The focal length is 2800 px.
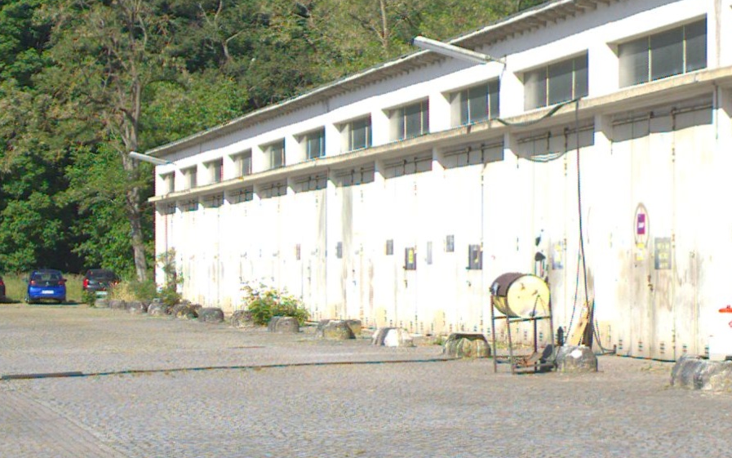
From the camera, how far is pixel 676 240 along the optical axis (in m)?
41.2

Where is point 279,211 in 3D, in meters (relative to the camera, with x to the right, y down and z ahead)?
(-2.45, -0.48, 78.95)

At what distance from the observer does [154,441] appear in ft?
80.2

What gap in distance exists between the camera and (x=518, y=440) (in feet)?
76.7

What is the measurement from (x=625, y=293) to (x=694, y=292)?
3.20 m

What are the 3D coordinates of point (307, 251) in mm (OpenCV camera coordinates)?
(-1579, 603, 75146)

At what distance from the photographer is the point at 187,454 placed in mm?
23011

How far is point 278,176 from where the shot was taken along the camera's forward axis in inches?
3124

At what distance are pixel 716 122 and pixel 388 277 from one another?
2471cm

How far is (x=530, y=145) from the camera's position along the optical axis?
4957 cm

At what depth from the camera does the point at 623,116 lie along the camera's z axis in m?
43.8

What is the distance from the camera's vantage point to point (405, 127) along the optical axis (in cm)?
6096

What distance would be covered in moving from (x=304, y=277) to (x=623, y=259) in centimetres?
3209

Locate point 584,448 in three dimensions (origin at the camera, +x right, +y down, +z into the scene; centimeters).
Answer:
(175, 173, 2227)

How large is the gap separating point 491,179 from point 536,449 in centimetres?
3122

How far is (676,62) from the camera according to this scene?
4147 cm
